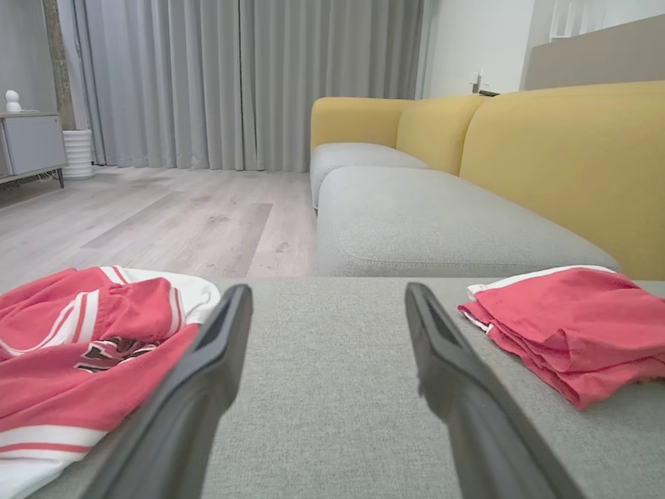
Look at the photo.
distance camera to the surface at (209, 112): 349.9 cm
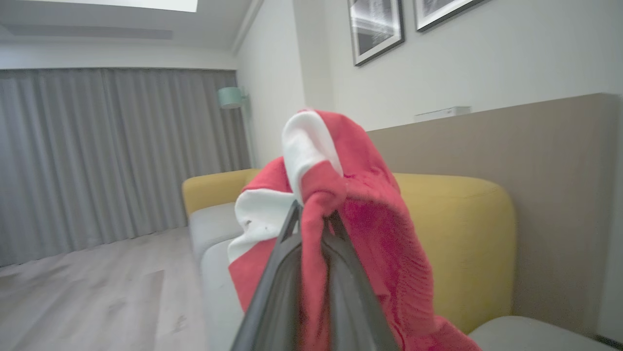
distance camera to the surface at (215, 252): 124.1 cm
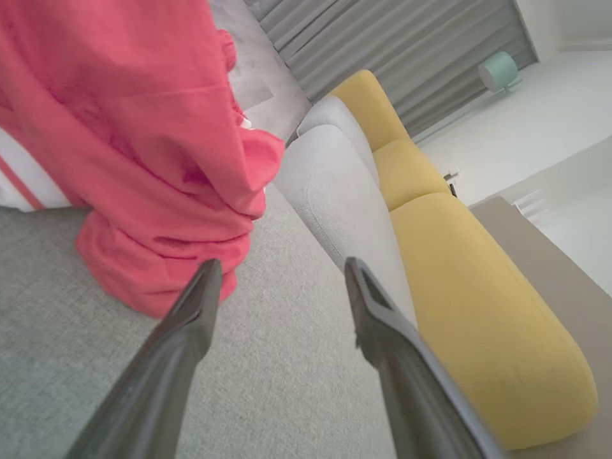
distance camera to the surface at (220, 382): 17.4 cm
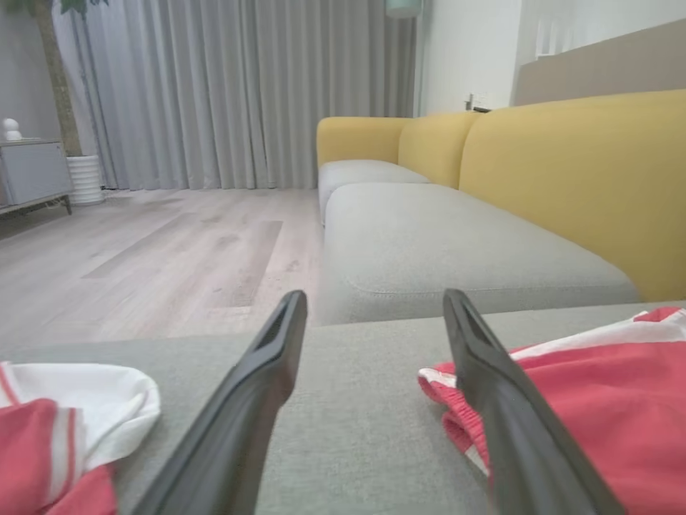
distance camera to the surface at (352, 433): 22.3 cm
